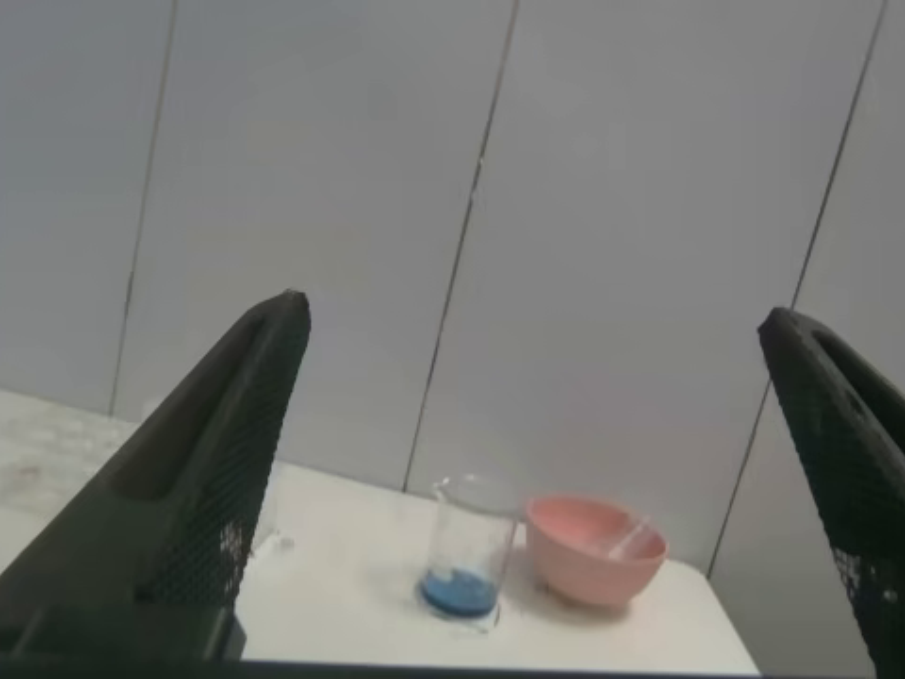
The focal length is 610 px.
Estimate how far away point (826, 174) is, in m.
0.698
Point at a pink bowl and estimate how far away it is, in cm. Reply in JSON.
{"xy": [592, 555], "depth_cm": 56.1}
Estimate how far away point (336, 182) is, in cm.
73.7
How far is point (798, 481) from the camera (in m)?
0.747
